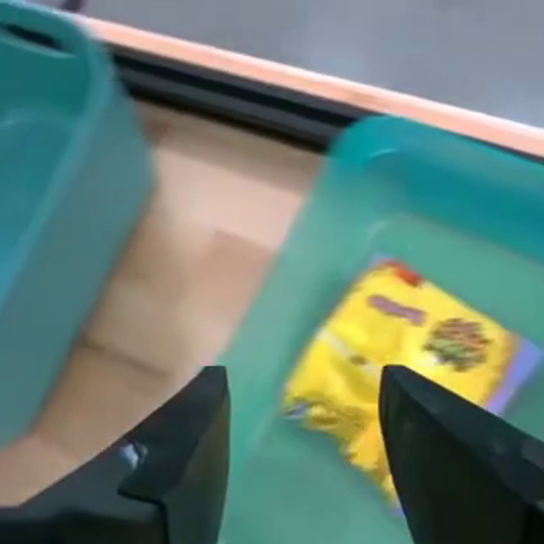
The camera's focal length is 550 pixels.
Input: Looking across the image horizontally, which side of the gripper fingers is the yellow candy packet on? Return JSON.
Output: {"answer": "right"}
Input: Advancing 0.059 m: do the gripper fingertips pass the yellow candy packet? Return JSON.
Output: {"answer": false}
